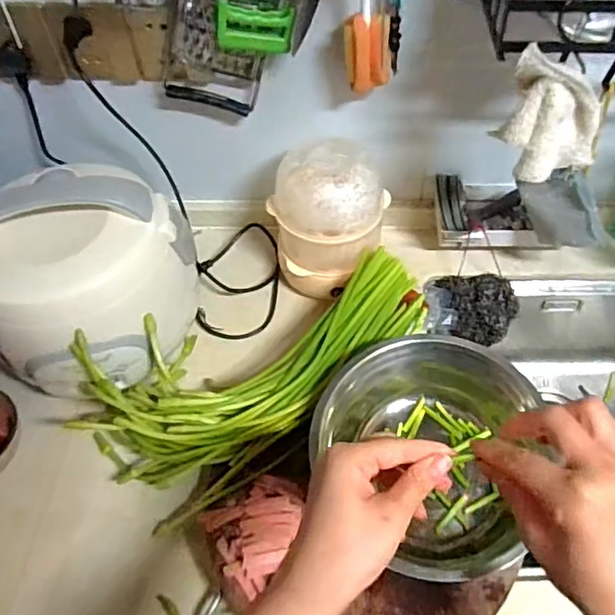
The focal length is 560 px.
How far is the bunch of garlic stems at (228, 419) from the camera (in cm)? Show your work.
Opposite edges: (116, 481), (388, 252)
True size ≈ 42.0 cm
Size in the image = √((388 − 116)² + (481 − 252)²) = 356 px
Depth = focal length × true size / size in the image = 560 × 42.0 / 356 = 66.1 cm
